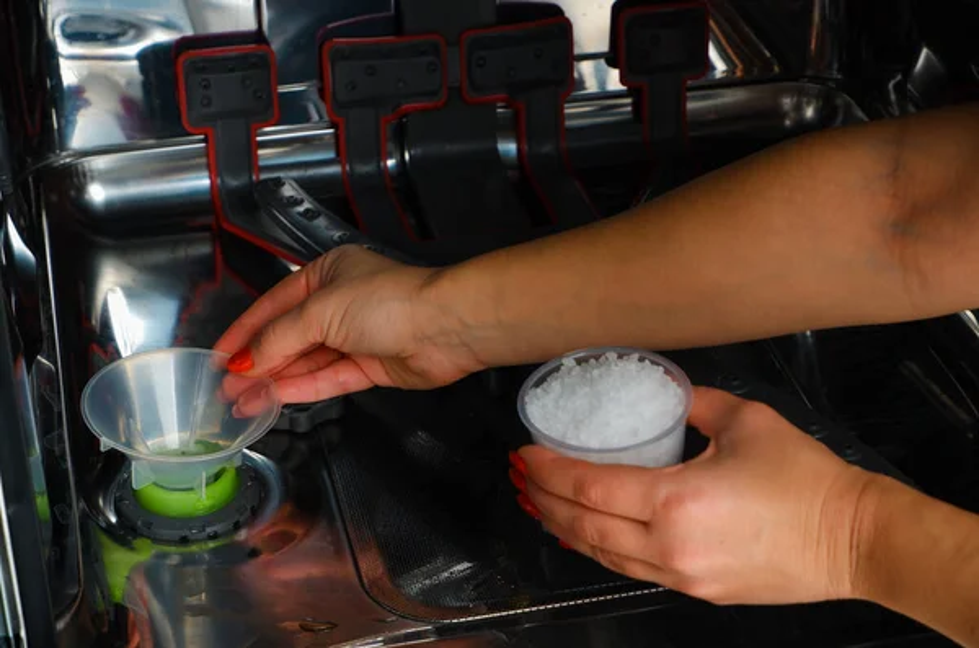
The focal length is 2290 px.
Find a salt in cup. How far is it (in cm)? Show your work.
Pixel: (622, 454)
Edges: (519, 394), (686, 430)
Size in the image = √((686 - 519)² + (430 - 394)²) = 171 px
True size ≈ 7.7 cm
Distance = focal length × true size / size in the image = 2290 × 7.7 / 171 = 103.1 cm
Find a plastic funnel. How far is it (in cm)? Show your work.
Pixel: (178, 415)
Edges: (82, 410), (274, 420)
Size in the image = √((274 - 82)² + (420 - 410)²) = 192 px
True size ≈ 9.7 cm
Distance = focal length × true size / size in the image = 2290 × 9.7 / 192 = 115.7 cm
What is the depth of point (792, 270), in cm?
107.4
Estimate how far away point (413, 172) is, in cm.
133.6
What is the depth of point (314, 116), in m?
1.320
